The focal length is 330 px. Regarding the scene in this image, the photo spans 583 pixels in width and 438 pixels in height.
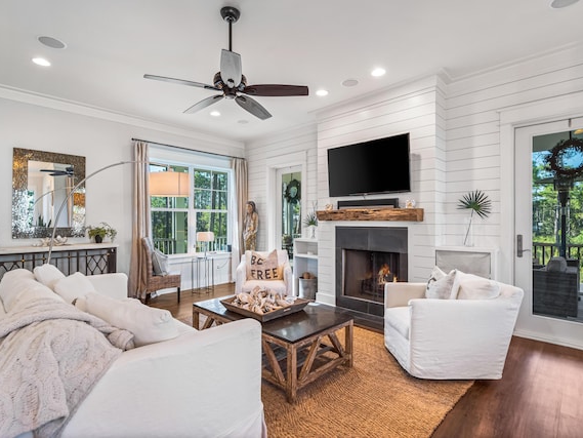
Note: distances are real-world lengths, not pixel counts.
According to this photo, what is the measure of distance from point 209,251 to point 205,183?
1300mm

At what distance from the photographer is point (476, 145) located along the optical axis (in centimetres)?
362

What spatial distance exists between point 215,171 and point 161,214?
4.49ft

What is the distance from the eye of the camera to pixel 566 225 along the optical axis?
10.5 ft

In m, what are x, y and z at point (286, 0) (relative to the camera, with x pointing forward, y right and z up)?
(2.41, -0.04, 1.61)

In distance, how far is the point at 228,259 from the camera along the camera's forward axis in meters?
6.38

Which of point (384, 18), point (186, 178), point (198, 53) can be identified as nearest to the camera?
point (384, 18)

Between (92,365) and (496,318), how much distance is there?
8.32 feet

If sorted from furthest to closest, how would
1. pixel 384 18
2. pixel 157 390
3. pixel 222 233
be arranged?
pixel 222 233 > pixel 384 18 > pixel 157 390

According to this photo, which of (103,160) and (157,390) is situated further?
(103,160)

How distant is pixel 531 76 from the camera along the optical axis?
10.8 feet

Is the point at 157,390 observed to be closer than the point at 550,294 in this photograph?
Yes

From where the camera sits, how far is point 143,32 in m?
2.80

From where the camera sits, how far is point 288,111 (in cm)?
484

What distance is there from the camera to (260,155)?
635 centimetres

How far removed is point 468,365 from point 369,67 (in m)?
2.92

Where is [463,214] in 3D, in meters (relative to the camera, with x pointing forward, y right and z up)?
(3.68, 1.94, 0.05)

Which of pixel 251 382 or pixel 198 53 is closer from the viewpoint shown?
pixel 251 382

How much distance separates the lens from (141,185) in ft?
16.6

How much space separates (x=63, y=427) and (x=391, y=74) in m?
3.89

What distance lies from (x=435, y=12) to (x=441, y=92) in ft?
4.31

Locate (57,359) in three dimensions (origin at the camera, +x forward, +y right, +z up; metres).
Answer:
(1.20, -0.86, -0.52)

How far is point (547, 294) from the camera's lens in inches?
130
